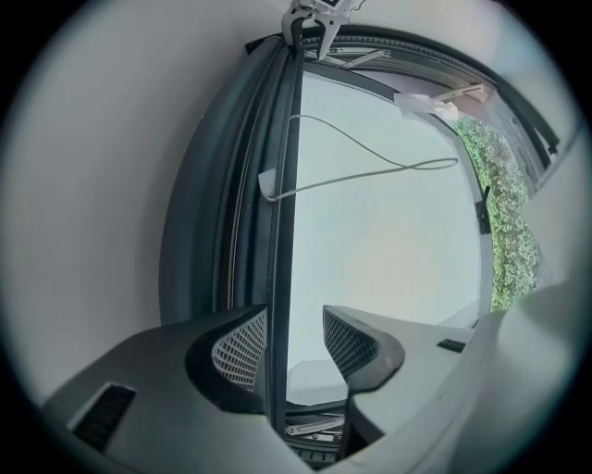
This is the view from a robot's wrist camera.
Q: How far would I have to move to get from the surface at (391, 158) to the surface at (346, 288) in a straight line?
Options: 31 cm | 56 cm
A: 31 cm
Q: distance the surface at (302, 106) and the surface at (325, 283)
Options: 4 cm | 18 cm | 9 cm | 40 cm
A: 40 cm
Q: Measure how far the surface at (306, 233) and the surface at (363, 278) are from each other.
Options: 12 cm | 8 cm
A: 12 cm
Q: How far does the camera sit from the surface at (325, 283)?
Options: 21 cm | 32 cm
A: 21 cm
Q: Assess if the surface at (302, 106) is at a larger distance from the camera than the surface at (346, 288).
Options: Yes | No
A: Yes
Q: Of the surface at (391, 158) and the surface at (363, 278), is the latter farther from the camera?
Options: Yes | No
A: No
